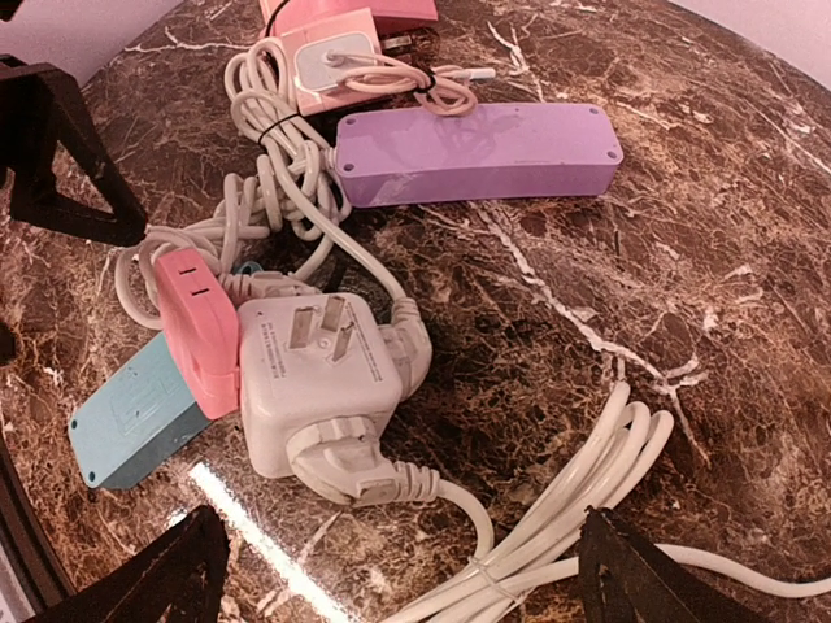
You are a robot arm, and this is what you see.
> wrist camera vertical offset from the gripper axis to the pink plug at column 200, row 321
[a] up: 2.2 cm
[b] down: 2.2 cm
a
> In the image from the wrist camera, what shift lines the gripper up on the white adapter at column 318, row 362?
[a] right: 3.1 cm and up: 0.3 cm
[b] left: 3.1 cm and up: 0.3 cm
b
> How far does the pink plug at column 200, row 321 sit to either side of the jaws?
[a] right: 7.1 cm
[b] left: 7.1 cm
b
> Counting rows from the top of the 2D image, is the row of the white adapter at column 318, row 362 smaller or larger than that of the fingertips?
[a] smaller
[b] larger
a
